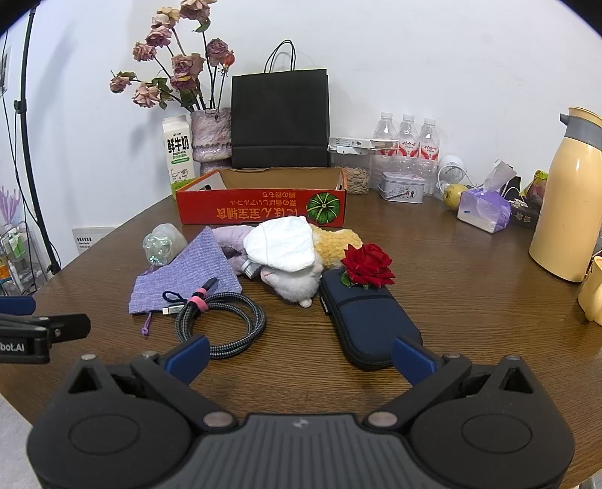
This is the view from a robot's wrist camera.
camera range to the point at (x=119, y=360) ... 0.225 m
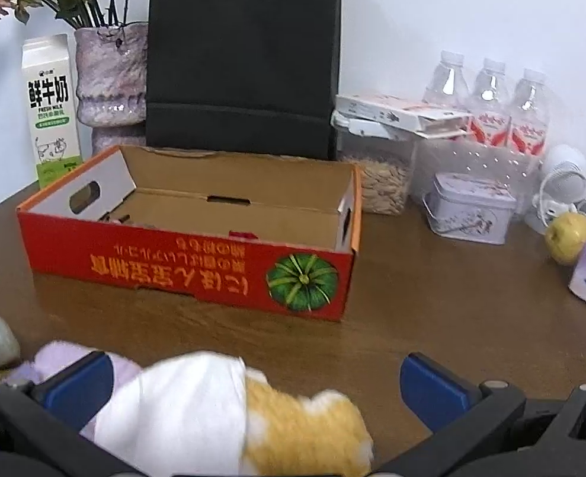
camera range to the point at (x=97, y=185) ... 0.509 m
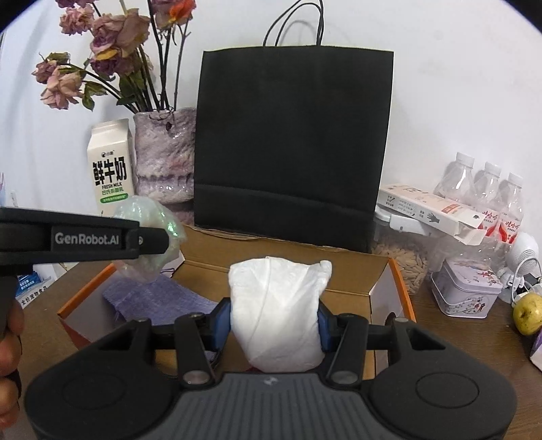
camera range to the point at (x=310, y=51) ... 0.227 m
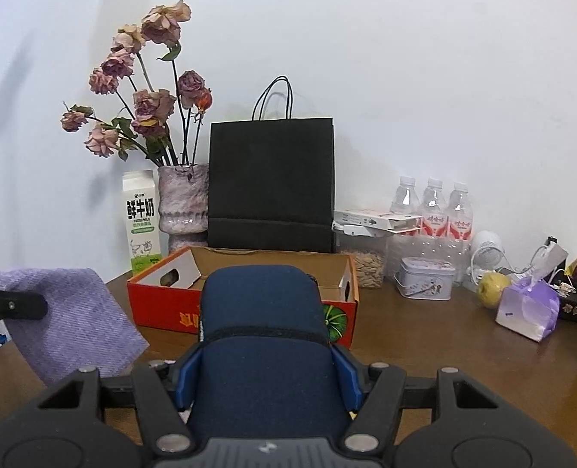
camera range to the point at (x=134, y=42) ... 0.500 m
